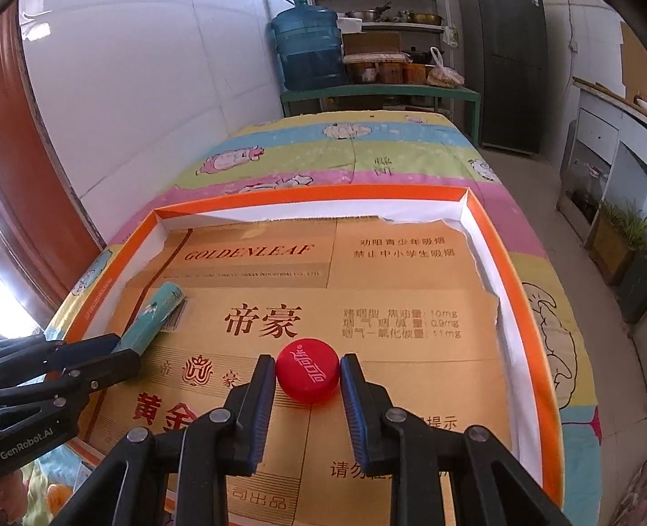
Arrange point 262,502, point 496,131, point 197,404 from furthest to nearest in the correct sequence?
1. point 496,131
2. point 197,404
3. point 262,502

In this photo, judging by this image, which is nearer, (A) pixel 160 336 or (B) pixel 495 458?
(B) pixel 495 458

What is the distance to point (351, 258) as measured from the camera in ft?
0.635

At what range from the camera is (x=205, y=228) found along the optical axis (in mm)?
256

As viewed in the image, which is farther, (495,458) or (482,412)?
(482,412)

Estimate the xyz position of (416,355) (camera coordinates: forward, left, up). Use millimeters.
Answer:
(134, -50, -48)

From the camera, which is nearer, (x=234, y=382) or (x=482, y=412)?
(x=482, y=412)

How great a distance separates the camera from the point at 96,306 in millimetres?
167

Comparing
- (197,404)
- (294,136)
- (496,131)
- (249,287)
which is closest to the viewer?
(197,404)

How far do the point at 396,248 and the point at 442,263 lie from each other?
3.6cm

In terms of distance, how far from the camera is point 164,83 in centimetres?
36.9

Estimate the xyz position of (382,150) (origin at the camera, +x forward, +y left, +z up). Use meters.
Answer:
(0.358, -0.083, 0.157)

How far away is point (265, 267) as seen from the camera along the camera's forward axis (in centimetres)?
19.7

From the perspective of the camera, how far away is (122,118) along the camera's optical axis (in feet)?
0.971

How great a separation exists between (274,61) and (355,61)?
0.321m

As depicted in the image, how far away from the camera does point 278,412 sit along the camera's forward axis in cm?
12.1

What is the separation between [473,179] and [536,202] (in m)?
1.356

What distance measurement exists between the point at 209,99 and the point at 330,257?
1.860 ft

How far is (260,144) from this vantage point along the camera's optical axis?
1.504 ft

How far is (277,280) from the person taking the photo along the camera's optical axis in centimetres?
18.5

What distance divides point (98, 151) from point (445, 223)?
0.429 metres

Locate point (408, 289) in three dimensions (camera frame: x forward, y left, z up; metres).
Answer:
(0.166, -0.053, -0.016)

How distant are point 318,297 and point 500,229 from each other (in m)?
0.176
